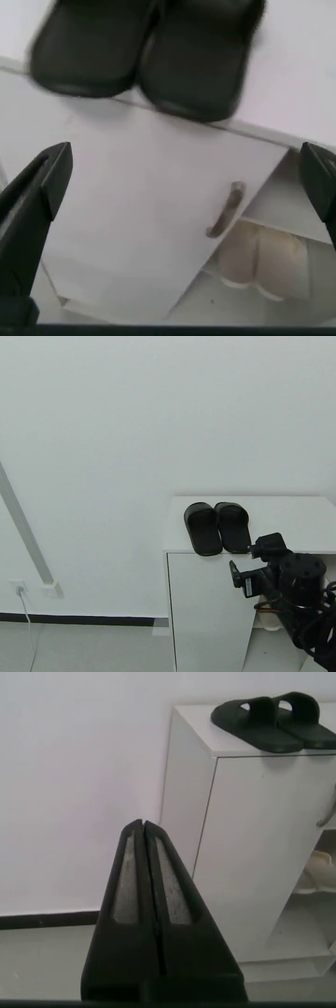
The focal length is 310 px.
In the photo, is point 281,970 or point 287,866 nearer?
point 287,866

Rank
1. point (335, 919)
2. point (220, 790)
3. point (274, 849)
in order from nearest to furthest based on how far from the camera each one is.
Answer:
1. point (220, 790)
2. point (274, 849)
3. point (335, 919)

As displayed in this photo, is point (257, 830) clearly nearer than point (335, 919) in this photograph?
Yes

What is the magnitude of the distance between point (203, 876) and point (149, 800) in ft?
0.98

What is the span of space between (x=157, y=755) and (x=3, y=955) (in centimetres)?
82.0

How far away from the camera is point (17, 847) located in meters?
0.83

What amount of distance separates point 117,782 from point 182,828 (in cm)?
23.8

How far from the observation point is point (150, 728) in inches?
29.03

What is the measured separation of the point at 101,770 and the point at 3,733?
245 millimetres

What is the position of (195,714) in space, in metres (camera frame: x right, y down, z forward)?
(0.054, -0.262, 0.649)

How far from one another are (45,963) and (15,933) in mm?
160

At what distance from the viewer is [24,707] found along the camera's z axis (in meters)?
0.64

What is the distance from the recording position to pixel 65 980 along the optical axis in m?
0.93

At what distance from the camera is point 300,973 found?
1111 millimetres

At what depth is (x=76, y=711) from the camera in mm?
673

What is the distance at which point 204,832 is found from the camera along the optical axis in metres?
0.57

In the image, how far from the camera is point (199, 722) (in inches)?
23.63

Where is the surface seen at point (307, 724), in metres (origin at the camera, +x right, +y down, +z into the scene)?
(0.240, -0.202, 0.576)

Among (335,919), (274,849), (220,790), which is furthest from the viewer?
(335,919)

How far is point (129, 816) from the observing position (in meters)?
0.86

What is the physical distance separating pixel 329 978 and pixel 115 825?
2.976 ft

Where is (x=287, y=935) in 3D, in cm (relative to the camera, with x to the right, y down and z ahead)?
(37.9, 30.8, 104.1)
